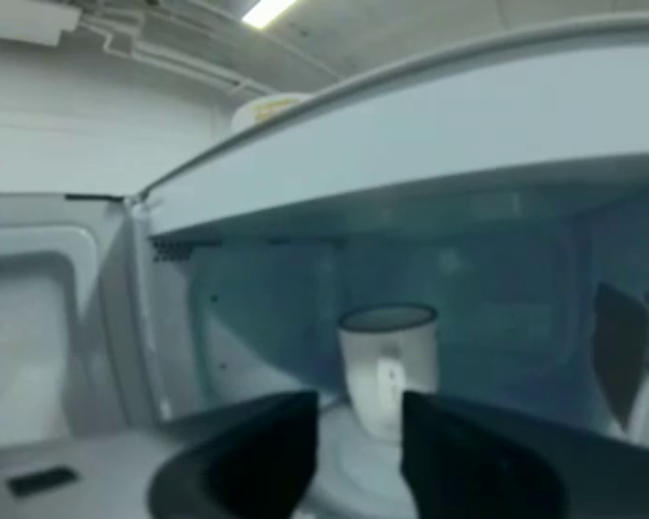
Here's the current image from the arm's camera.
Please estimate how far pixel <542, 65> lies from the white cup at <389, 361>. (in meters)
0.159 meters.
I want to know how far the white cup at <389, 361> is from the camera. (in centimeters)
16.3 centimeters.
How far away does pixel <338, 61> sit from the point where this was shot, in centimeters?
379.1 centimeters.
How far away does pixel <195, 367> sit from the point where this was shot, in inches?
8.4 inches.
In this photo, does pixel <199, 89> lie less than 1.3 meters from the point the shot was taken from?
No.
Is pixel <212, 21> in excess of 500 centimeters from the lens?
No.
